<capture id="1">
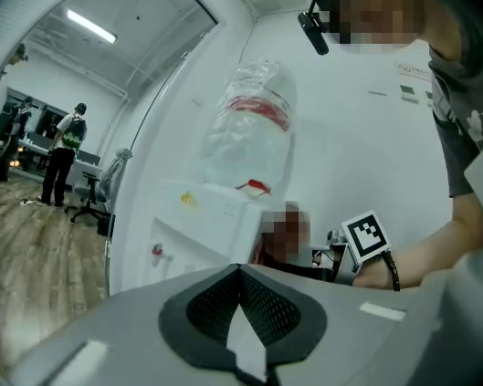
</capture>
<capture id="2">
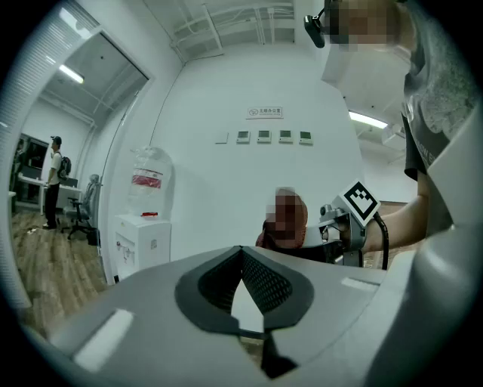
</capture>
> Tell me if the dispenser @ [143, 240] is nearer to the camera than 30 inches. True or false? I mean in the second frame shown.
true
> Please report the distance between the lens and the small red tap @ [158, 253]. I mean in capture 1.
The camera is 10.2 inches from the small red tap @ [158, 253].
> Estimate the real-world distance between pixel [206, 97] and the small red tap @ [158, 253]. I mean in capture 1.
Roughly 37.4 inches.
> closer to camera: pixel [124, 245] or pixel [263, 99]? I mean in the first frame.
pixel [263, 99]
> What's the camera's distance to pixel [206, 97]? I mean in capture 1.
About 31.7 inches.
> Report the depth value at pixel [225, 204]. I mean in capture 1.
It's roughly 8.9 inches from the lens.
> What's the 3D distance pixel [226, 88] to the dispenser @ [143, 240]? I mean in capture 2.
It's about 51.3 inches.
